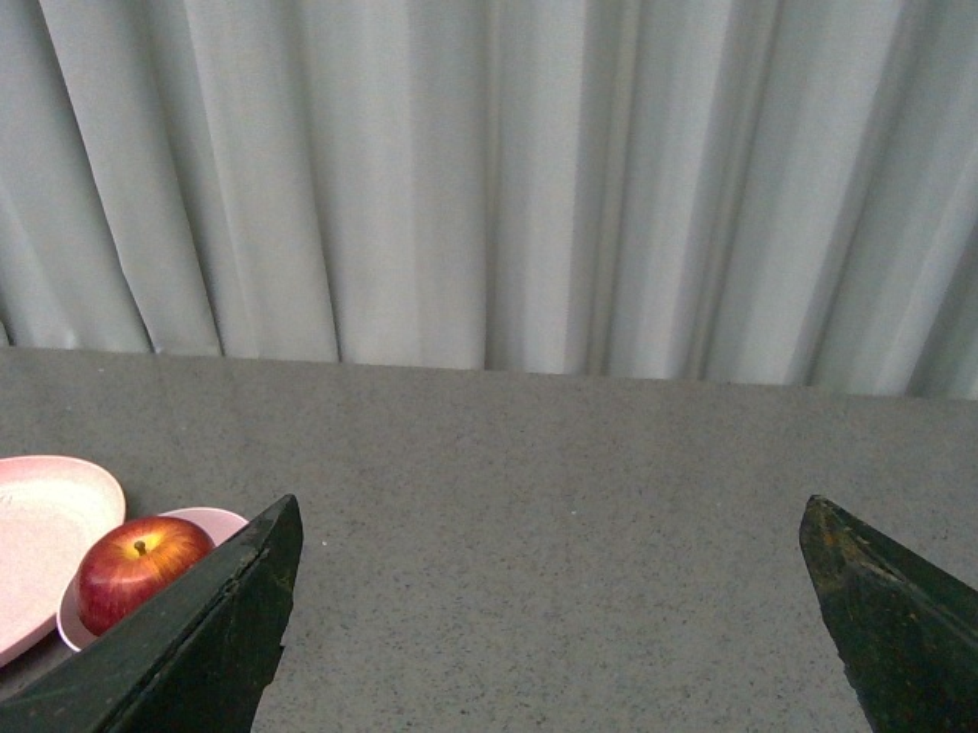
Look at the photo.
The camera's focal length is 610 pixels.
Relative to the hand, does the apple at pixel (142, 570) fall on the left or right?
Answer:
Left.
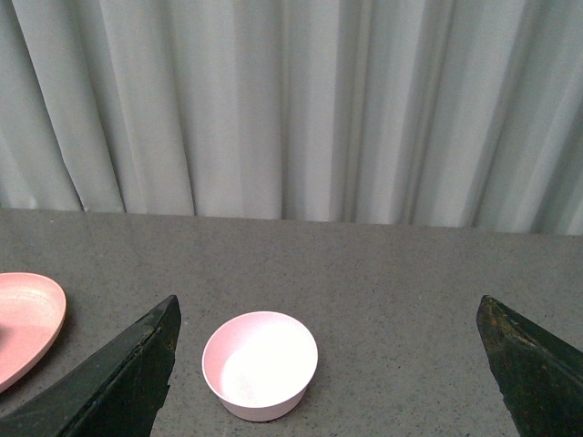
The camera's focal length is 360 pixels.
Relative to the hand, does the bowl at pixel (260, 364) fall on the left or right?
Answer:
Left.
